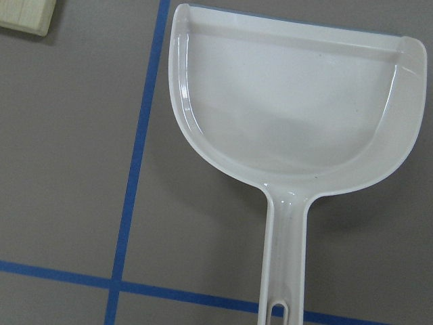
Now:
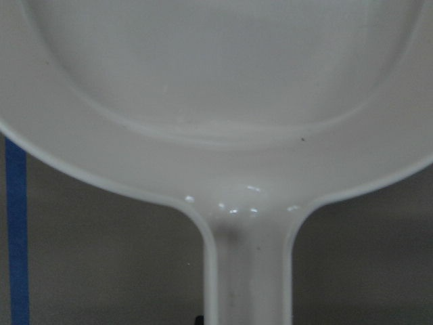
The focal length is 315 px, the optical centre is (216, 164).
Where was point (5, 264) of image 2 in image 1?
[145, 61]
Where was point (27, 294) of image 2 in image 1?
[154, 81]
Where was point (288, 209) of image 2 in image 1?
moved
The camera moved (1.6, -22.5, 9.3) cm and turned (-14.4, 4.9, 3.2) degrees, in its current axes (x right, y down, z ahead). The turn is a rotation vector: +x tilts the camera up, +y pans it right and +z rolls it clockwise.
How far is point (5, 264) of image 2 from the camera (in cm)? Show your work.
In image 1: (145, 61)
Lens distortion: small
Without the rotation = (145, 61) rotated by (14.4, -4.9, -3.2) degrees = (96, -35)
Disparity in y = -35 − 264 = -299 px
Pixels from centre = -35 − 164 = -199 px
Depth = (focal length × move down − pixels from centre × move ahead) ÷ disparity = (315 × (-22.5) − (-199) × 9.3) ÷ (-299) = (-7087.5 − (-1850.7)) ÷ (-299) = -5236.8 ÷ (-299) = 17.5 cm
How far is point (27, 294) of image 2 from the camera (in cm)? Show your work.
In image 1: (154, 81)
Lens distortion: small
Without the rotation = (154, 81) rotated by (14.4, -4.9, -3.2) degrees = (109, -10)
Disparity in y = -10 − 294 = -304 px
Pixels from centre = -10 − 164 = -174 px
Depth = (focal length × move down − pixels from centre × move ahead) ÷ disparity = (315 × (-22.5) − (-174) × 9.3) ÷ (-304) = (-7087.5 − (-1618.2)) ÷ (-304) = -5469.3 ÷ (-304) = 18.0 cm
